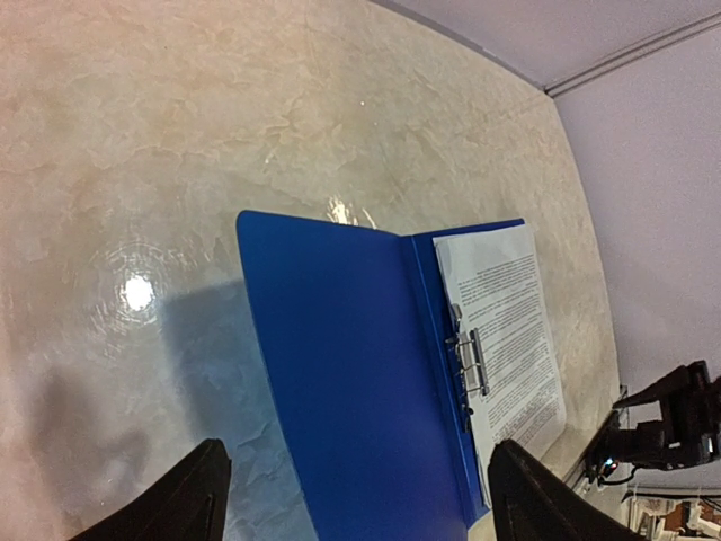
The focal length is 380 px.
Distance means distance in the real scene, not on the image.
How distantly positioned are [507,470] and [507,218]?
1.474 ft

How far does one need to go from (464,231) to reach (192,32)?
33.2 cm

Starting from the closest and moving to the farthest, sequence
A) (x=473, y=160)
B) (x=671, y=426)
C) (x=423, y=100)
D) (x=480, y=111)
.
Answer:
(x=671, y=426) → (x=423, y=100) → (x=473, y=160) → (x=480, y=111)

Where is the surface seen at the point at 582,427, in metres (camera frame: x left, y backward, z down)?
(-0.384, -0.538, 0.278)

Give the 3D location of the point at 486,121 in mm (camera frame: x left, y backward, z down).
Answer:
(-186, -509, -208)

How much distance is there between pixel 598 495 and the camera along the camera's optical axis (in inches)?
22.14

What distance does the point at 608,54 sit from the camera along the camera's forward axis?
0.646 m

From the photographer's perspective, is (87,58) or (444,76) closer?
(87,58)

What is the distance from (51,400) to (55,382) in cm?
1.1

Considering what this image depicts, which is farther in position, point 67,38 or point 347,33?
point 347,33

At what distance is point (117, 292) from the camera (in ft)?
0.653

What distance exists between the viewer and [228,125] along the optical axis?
0.265m

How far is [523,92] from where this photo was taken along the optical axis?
0.642 metres

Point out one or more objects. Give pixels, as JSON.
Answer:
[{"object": "folder", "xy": [338, 373]}]

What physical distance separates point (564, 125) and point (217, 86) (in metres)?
0.829

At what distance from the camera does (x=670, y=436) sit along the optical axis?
0.276 metres

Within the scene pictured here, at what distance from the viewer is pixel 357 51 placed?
37.3 centimetres

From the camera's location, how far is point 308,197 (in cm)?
29.7
